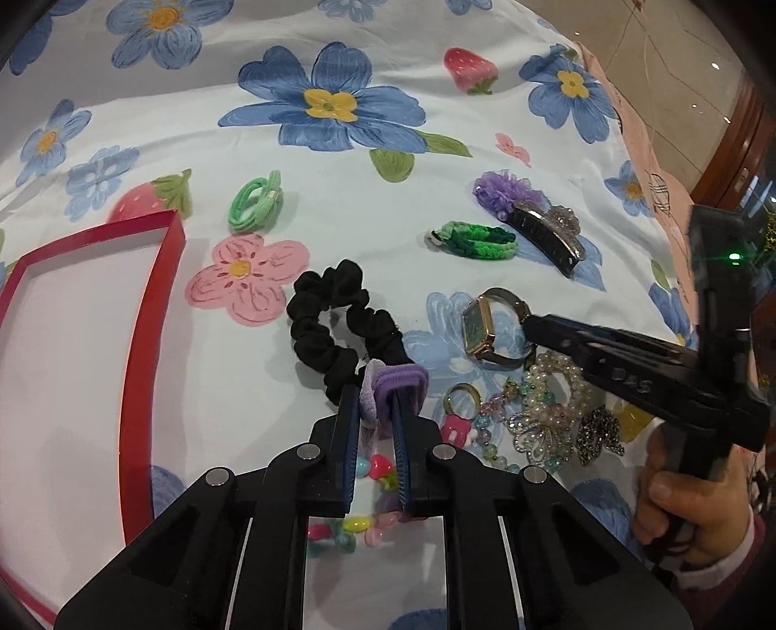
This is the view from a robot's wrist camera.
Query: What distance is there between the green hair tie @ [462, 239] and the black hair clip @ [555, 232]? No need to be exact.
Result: 114mm.
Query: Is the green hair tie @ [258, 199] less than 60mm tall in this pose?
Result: Yes.
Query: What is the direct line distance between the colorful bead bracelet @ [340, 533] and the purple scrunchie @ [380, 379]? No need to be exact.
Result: 74mm.
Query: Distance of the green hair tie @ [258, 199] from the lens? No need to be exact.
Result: 201mm.
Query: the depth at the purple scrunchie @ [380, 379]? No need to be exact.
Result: 117mm.
